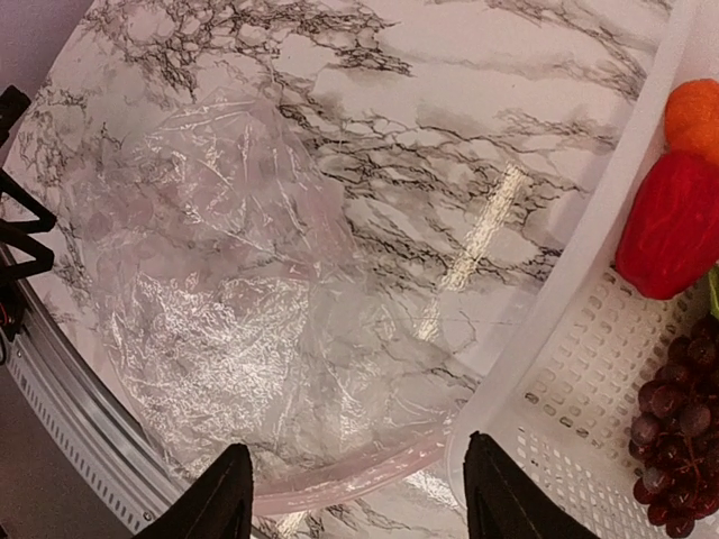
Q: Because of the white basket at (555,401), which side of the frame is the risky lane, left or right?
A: right
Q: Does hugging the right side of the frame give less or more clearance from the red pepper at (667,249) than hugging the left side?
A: less
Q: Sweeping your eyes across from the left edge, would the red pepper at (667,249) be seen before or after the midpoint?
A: after
